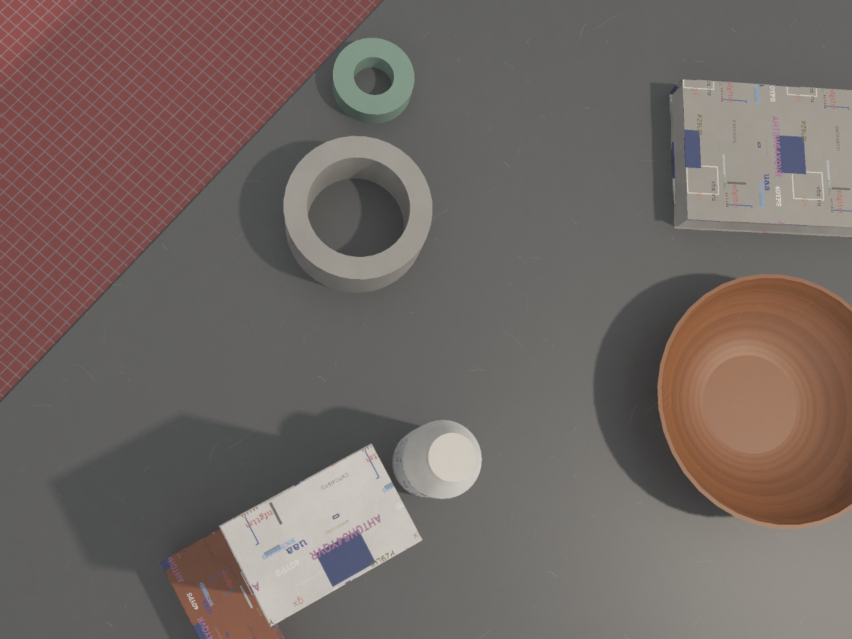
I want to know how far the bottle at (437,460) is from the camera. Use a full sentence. Relative to the camera, the bottle at (437,460) sits at a depth of 0.572 m.
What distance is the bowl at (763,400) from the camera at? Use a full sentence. The picture puts the bowl at (763,400) at a depth of 0.739 m.
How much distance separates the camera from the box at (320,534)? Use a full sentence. The box at (320,534) appears at a camera distance of 0.518 m.
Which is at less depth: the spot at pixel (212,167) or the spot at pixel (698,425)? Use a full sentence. Depth-wise, of the spot at pixel (212,167) and the spot at pixel (698,425), the nearer is the spot at pixel (698,425).
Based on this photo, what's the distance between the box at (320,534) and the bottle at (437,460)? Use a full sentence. The vector from the box at (320,534) to the bottle at (437,460) has a length of 0.091 m.
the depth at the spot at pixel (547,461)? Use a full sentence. Along the camera's viewing axis, the spot at pixel (547,461) is 0.714 m out.
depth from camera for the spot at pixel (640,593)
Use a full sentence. The depth at the spot at pixel (640,593) is 0.705 m.
